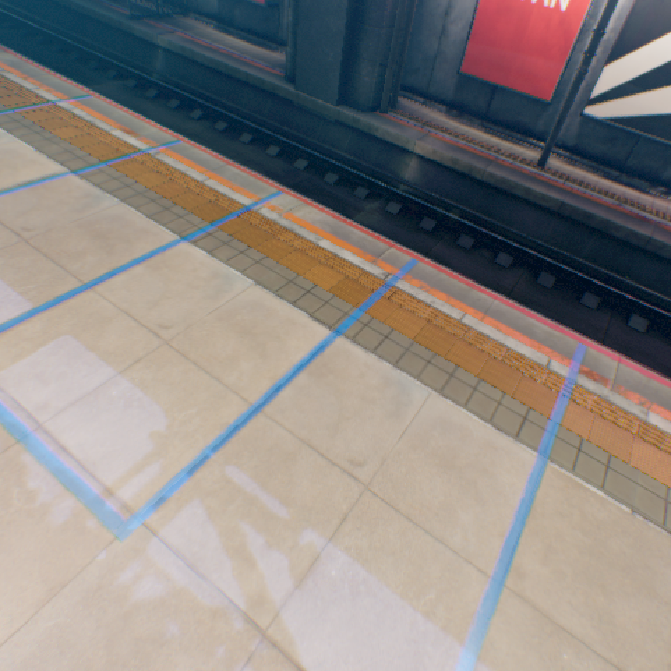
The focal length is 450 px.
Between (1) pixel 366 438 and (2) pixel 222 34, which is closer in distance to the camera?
(1) pixel 366 438

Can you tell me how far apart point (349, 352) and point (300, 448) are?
1.51 m

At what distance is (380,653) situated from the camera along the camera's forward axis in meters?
3.84

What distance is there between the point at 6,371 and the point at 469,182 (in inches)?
396

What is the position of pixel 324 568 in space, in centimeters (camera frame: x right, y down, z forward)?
(-8, 205, 422)

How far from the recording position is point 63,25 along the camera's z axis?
16913 mm

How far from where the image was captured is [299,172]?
38.6 feet

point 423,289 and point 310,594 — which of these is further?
point 423,289

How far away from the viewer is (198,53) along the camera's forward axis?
45.8 feet

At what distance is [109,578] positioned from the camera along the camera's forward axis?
4.05m

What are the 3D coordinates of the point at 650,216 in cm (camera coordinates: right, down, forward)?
(748, -281, 979)

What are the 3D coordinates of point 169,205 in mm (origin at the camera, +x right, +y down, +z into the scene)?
(-2860, -2295, 7848)

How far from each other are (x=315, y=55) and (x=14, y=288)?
31.4 feet

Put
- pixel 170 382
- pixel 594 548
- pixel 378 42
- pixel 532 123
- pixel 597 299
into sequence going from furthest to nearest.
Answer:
pixel 532 123 → pixel 378 42 → pixel 597 299 → pixel 170 382 → pixel 594 548

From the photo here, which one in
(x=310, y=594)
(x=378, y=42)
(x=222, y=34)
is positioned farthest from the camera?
(x=222, y=34)

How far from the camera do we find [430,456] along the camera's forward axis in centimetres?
505

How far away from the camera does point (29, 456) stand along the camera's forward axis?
15.3ft

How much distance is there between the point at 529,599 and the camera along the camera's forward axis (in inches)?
165

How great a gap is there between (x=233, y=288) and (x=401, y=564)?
4.16 metres

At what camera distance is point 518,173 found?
1057 cm

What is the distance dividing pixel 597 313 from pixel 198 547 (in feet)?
28.4

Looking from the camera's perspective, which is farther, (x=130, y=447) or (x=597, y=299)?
(x=597, y=299)

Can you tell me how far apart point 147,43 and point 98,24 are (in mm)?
2663
